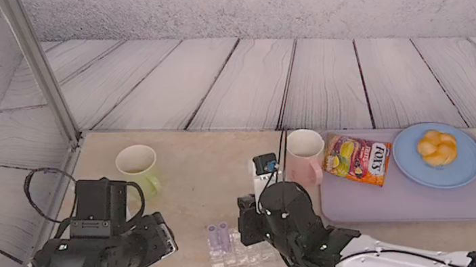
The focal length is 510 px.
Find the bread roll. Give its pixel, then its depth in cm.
(437, 149), 115.1 cm
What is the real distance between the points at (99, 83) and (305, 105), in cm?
47.7
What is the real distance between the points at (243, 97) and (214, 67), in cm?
10.6
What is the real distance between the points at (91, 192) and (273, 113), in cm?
66.3
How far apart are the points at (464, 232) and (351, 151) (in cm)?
29.5
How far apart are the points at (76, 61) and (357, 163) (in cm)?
65.7
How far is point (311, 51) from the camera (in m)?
1.10
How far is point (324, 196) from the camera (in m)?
1.10
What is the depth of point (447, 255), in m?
0.58
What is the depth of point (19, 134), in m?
1.05
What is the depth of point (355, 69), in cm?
113.5
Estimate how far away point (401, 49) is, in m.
1.09
